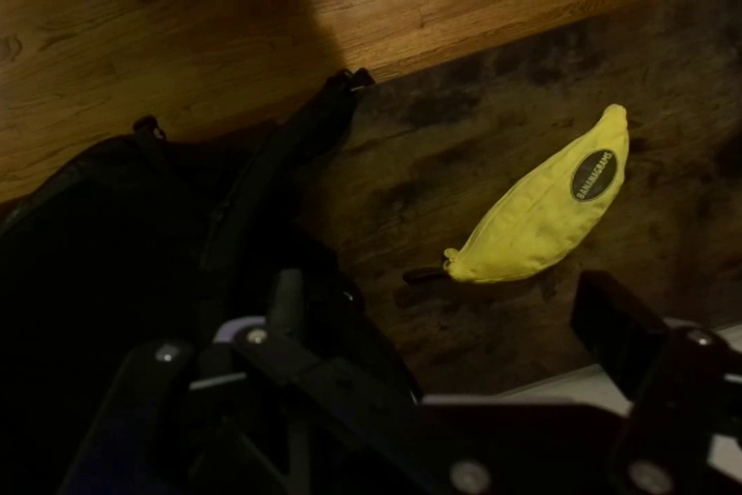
Input: Set the gripper width for the banana-shaped cloth pouch: how wide is it? (in cm)
Output: approximately 7.7 cm
Input: How long is the banana-shaped cloth pouch, as best you can tell? (in cm)
Output: approximately 18.6 cm
